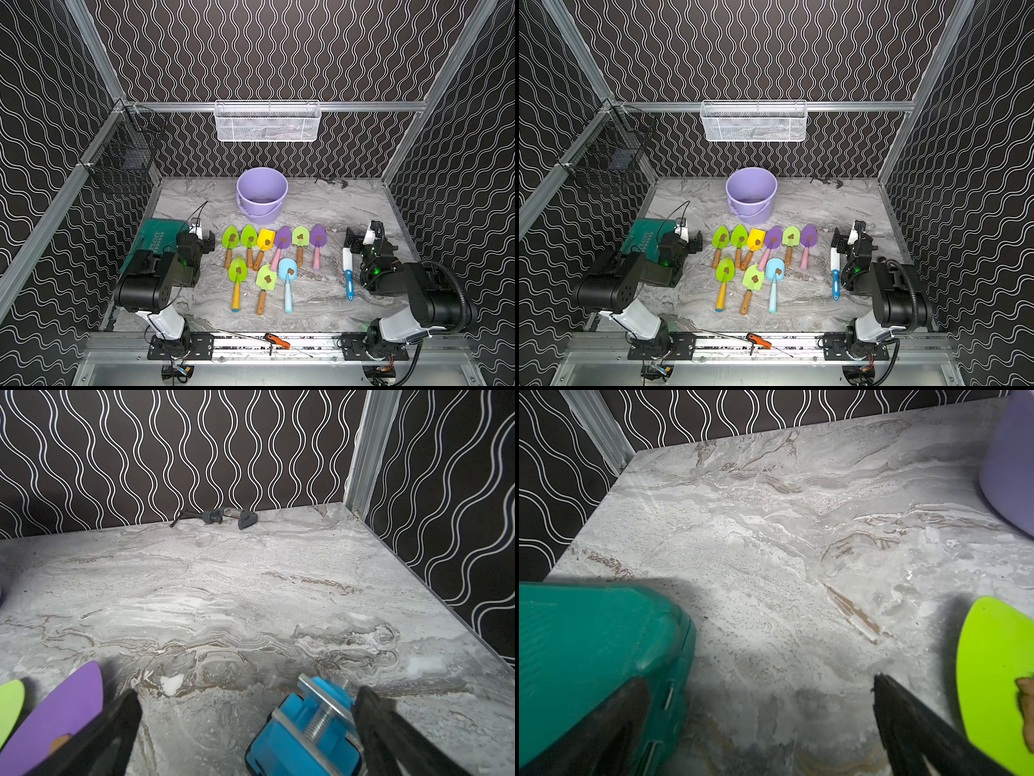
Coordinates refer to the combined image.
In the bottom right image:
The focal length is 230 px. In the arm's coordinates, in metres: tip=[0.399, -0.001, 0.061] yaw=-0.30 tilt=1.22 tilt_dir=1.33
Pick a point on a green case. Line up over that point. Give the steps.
Green case: pixel (540, 650)
Where the gripper would land: (777, 719)
Error right in the picture ≈ -0.117 m
Error up in the picture ≈ 0.023 m
Picture right, in the arm's axes = (cos(yaw), sin(yaw)) = (cos(-0.30), sin(-0.30)) = (0.955, -0.296)
Picture up, in the arm's axes = (-sin(yaw), cos(yaw)) = (0.296, 0.955)
Move = error right · picture right + error up · picture up = -0.117 · (0.955, -0.296) + 0.023 · (0.296, 0.955) = (-0.105, 0.057) m
Target = tip + move = (0.399, -0.001) + (-0.105, 0.057) = (0.294, 0.056) m
Length of the move = √((-0.105)² + 0.057²) = 0.119 m
Lined up already (within 0.02 m)? 0.119 ≥ 0.02, so no
